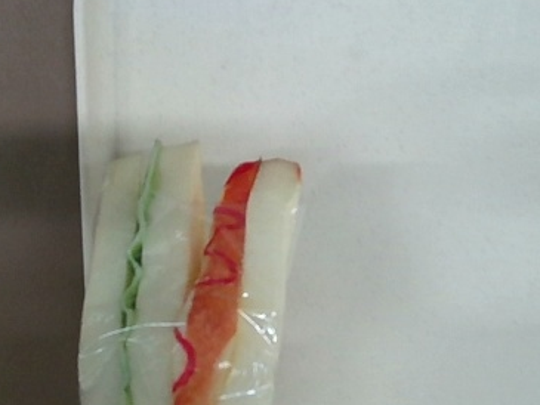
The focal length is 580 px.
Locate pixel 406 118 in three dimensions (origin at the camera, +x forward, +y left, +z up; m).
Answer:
(0.207, -0.048, 0.029)

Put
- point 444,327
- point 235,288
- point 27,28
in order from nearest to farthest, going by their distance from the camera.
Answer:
point 235,288 → point 27,28 → point 444,327

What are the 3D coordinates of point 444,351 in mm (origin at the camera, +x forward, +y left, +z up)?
(225, -69, -59)

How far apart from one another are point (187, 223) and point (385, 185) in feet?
0.33

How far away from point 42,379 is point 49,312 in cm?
3.0

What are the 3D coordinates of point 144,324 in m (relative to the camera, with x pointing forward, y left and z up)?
(0.118, 0.026, -0.026)

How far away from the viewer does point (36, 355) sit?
22.4 cm

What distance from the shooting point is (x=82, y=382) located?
0.12 metres

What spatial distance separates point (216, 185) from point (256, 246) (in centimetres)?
8.1

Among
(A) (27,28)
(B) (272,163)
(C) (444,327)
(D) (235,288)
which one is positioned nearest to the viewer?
(D) (235,288)

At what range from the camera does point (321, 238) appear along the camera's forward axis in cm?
21.4

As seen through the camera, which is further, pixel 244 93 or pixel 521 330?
pixel 521 330

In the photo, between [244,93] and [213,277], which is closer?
[213,277]

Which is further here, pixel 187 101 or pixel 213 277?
pixel 187 101

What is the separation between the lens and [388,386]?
0.23m

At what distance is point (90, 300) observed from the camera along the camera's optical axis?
0.406 feet

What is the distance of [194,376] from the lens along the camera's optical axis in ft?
0.37

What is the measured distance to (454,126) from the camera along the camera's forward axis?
0.21 m

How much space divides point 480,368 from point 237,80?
14.6 cm

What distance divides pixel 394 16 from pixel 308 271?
0.310 feet

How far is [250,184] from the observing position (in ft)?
0.46

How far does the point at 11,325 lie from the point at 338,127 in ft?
0.49

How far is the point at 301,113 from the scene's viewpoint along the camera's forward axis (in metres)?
0.21
